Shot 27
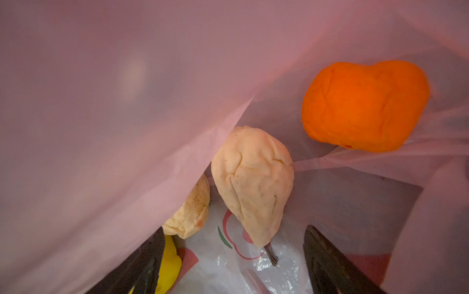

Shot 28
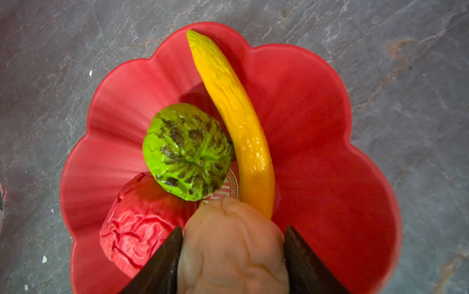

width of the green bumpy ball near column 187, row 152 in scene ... 6.2 centimetres
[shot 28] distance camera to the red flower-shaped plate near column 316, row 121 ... 11.6 centimetres
